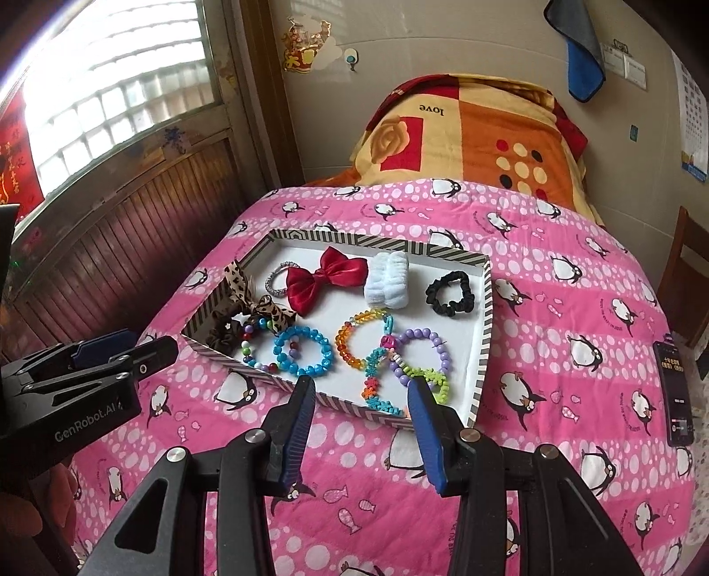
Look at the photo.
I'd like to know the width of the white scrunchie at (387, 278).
To fit around the white scrunchie at (387, 278), the fingers should spread 4.7 cm.
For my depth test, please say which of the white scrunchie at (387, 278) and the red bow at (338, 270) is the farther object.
Between the white scrunchie at (387, 278) and the red bow at (338, 270), the object deeper in the scene is the red bow.
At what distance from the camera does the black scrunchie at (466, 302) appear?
From the viewpoint of this photo, the black scrunchie at (466, 302) is 29.0 cm away.
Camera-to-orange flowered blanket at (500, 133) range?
The orange flowered blanket at (500, 133) appears at a camera distance of 42.6 cm.
